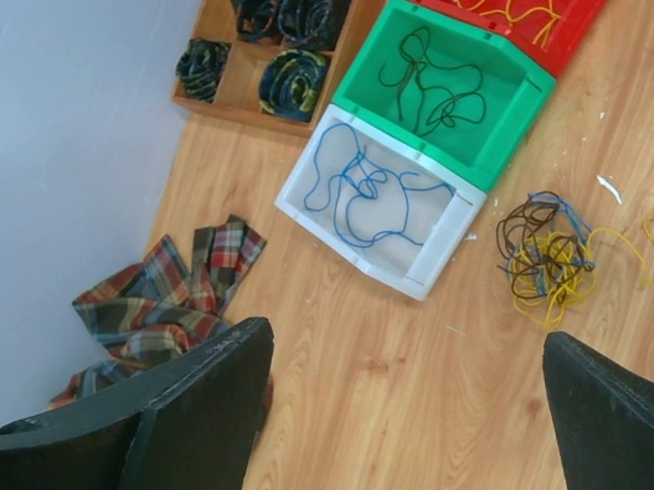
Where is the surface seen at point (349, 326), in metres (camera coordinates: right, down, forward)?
(0.026, 0.090, 0.586)

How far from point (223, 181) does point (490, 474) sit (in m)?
0.492

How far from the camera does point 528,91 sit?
471 millimetres

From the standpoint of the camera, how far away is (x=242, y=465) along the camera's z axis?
13.1cm

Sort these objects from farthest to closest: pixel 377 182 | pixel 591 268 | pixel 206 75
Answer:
1. pixel 206 75
2. pixel 377 182
3. pixel 591 268

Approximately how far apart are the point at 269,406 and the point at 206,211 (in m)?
0.277

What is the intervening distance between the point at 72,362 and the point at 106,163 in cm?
27.3

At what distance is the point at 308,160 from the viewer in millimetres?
564

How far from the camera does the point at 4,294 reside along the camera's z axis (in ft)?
2.262

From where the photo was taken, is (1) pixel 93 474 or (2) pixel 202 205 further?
(2) pixel 202 205

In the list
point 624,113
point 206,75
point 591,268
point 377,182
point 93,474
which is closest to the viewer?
point 93,474

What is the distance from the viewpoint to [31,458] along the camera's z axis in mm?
61

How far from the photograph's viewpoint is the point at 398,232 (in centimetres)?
56.5

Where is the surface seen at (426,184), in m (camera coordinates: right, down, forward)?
(0.105, -0.063, 0.555)

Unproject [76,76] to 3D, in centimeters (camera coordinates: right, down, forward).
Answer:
(-29.2, -19.9, 69.0)

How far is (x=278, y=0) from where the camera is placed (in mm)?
651

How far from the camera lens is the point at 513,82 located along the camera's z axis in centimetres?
51.1

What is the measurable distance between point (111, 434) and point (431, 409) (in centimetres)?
47.5

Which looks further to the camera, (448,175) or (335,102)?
(335,102)

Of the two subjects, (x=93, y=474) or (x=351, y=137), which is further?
(x=351, y=137)

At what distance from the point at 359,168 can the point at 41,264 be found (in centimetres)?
41.6

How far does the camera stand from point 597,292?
441 millimetres

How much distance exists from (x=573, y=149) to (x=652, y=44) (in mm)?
115
